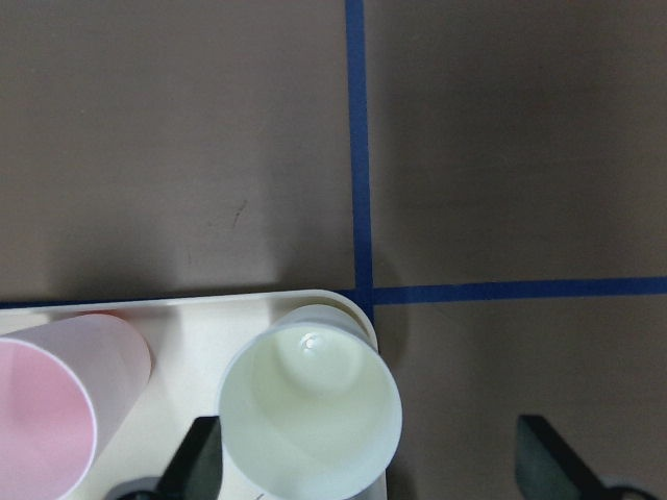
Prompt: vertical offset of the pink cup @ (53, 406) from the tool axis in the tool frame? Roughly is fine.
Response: Down by 36 mm

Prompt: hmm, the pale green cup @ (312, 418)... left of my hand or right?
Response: Left

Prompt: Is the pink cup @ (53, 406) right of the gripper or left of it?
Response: Left

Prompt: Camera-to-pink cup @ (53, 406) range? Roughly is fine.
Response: Approx. 258 mm

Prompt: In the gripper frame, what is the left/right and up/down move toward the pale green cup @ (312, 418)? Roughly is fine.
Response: Left by 26 mm / down by 46 mm

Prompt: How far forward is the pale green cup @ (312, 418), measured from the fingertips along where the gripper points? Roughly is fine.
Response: Approx. 102 mm

